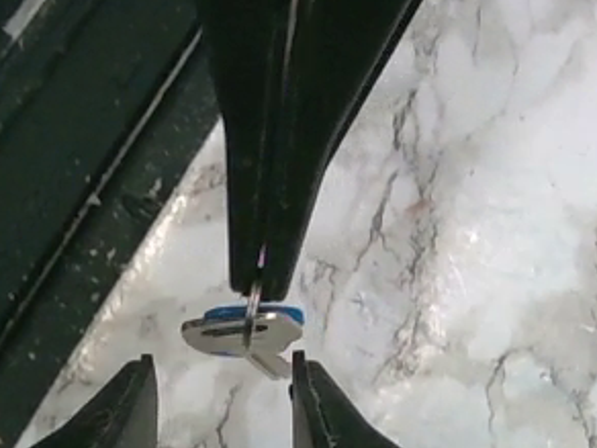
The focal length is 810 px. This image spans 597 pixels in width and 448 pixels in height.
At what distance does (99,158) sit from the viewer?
1.082ft

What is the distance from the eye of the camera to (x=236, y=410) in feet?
0.975

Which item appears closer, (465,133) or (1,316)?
(1,316)

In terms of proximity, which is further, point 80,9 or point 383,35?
point 80,9

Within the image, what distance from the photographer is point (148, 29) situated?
0.353 m

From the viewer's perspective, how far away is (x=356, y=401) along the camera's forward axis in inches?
11.96

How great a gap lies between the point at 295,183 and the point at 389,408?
18.4 centimetres

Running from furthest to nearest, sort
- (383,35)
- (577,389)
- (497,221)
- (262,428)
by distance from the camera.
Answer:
(497,221)
(577,389)
(262,428)
(383,35)

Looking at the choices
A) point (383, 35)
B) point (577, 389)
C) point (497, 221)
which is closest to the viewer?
point (383, 35)

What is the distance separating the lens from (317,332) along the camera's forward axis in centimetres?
31.1

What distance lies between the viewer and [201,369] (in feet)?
0.987

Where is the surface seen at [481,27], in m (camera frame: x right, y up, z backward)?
(0.082, 0.088, -0.372)

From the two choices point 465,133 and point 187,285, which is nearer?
point 187,285

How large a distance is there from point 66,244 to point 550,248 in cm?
19.8

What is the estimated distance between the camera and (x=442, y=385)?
1.018 feet

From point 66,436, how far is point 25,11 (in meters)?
0.281

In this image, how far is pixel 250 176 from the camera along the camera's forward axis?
5.53 inches

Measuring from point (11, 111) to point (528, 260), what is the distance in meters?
0.222

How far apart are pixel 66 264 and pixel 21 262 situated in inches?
0.68

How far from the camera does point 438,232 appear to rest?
0.333 metres

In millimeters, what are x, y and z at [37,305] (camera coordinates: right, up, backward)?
(-102, -32, -306)

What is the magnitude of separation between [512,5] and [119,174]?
0.195 meters

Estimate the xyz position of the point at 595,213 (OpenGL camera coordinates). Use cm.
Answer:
(12.5, 0.4, -34.5)
